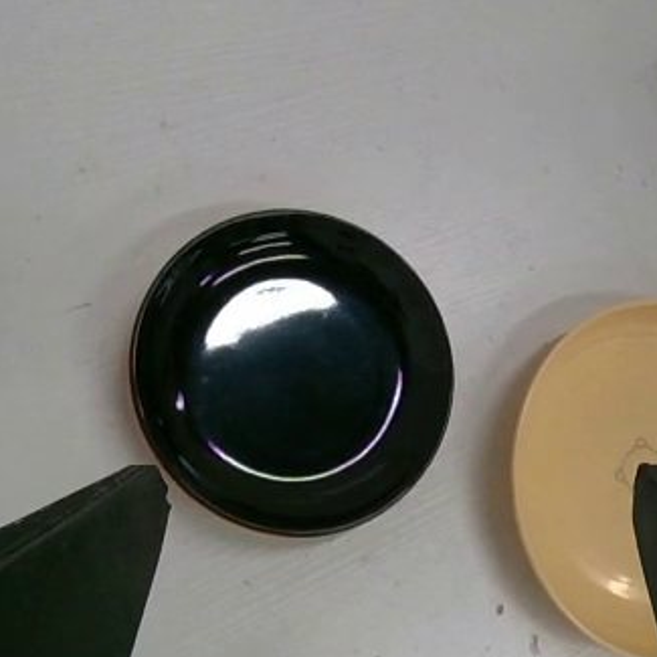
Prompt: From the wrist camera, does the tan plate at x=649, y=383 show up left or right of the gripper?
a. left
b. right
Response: b

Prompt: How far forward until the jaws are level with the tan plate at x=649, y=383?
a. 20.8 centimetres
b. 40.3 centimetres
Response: a

